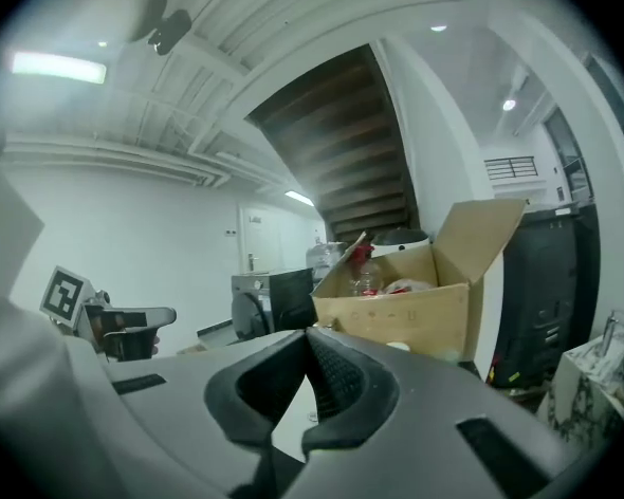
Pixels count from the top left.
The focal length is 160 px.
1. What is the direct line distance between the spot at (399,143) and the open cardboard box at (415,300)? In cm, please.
~165 cm
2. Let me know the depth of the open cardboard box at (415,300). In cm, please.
~40 cm
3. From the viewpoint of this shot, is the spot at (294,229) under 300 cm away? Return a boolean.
false
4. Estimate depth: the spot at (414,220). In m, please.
~2.10 m
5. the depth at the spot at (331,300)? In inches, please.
~22 in
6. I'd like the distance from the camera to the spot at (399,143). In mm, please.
~1339 mm
